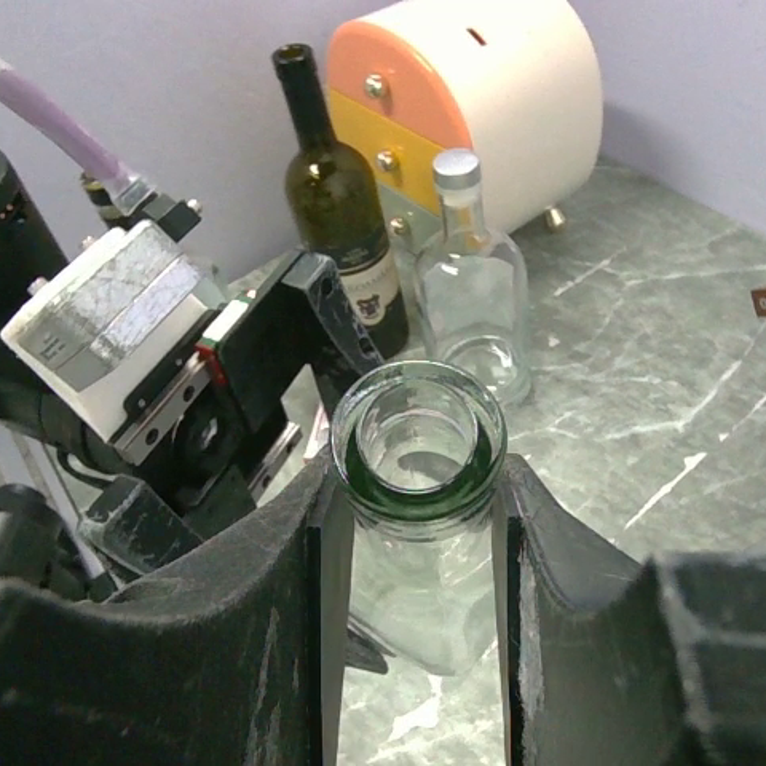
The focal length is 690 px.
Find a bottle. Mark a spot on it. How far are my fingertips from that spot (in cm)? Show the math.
Where the fingertips would meet: pixel (430, 467), depth ~ 14.9 cm
Bottle: pixel (329, 179), depth ~ 53.8 cm
Forward = object depth - fingertip depth = 53.8 - 14.9 = 38.9 cm
Right of the fingertips ~ -9.4 cm
Down from the fingertips ~ -17.4 cm
Distance = sqrt(forward**2 + right**2 + down**2) = sqrt(38.9**2 + (-9.4)**2 + (-17.4)**2) = 43.6 cm
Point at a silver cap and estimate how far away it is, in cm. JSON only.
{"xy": [457, 168], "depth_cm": 47.1}
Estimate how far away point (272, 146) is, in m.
0.75
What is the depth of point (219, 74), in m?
0.68
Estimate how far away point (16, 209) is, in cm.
23.8
